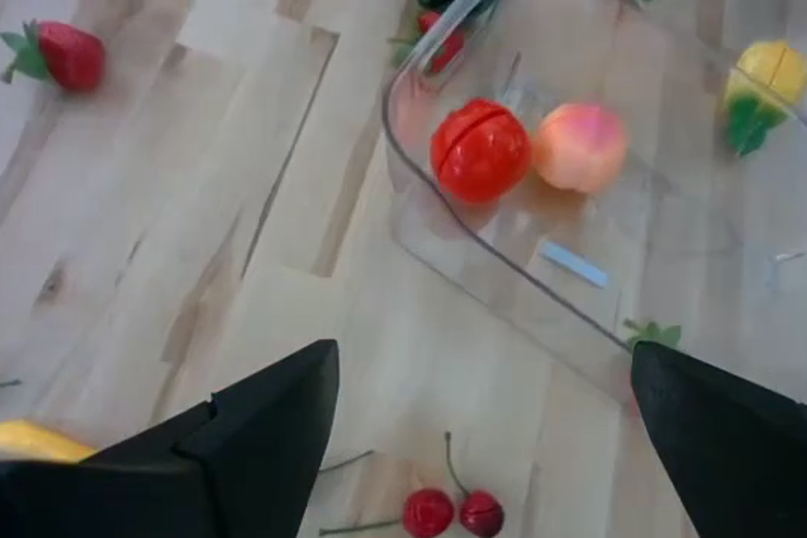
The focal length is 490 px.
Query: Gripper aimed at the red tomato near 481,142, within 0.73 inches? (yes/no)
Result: no
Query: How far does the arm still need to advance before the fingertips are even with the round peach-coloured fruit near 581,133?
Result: 7.3 inches
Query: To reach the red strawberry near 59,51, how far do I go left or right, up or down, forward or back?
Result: 8.1 inches left, 3.1 inches up, 6.8 inches forward
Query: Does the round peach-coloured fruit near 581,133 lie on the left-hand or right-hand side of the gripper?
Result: right
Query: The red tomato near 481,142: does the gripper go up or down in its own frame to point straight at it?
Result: up
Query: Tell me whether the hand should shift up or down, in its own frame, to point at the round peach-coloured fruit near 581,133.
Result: up
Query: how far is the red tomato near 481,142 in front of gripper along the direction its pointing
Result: 6.1 inches
